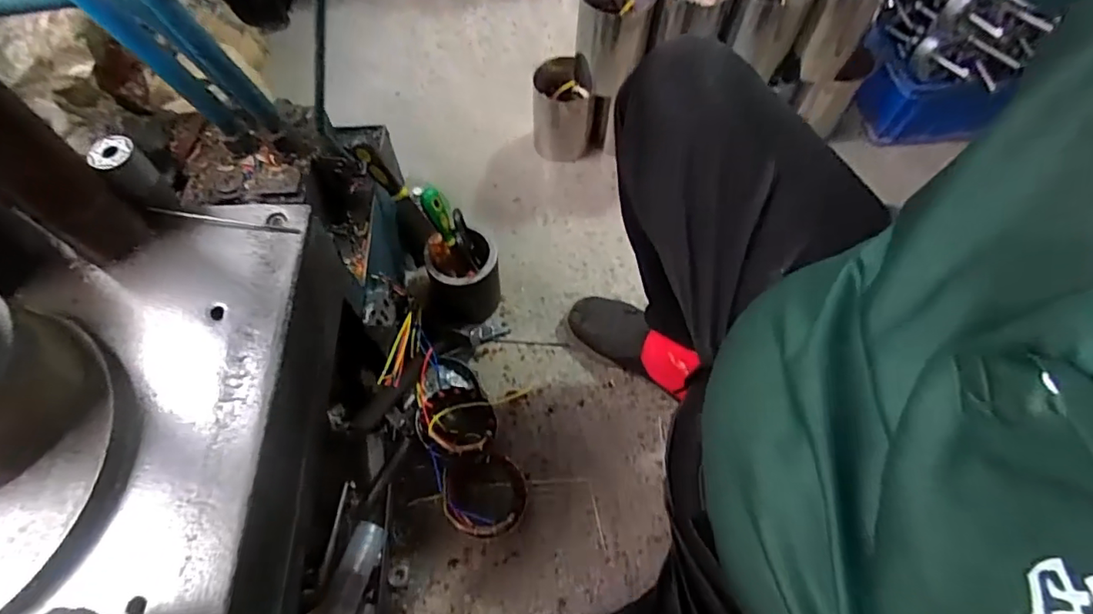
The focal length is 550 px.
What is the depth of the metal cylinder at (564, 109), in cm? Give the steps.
Opposite edges: (564, 56), (564, 163)
Real span: about 20.8 cm
Span in the image = 163 - 56 = 107 px
Distance from the camera = focal length * real span / span in the image = 550 * 20.8 / 107 = 106.9 cm
